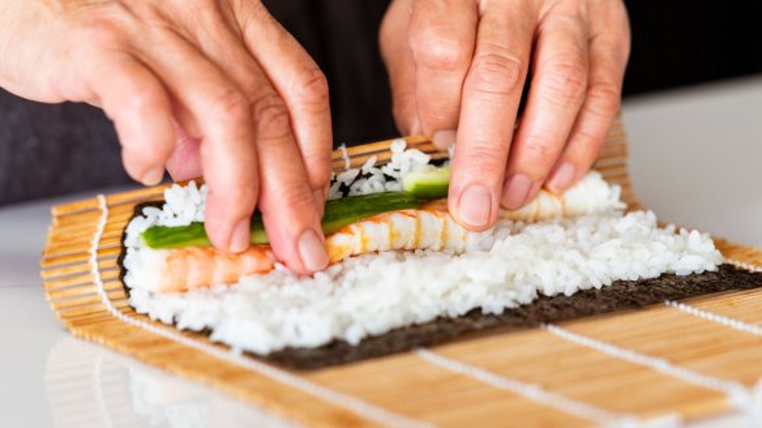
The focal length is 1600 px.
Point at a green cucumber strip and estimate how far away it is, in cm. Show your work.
Location: (257, 236)
Edges: (145, 242), (419, 200)
Size in pixels = √((419 - 145)² + (242 - 200)²) = 277 px
Physical size ≈ 9.7 cm
Depth = focal length · physical size / size in pixels = 1600 · 9.7 / 277 = 56.0 cm
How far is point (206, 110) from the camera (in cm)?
51.0
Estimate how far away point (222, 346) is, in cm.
49.1
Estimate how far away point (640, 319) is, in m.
0.509
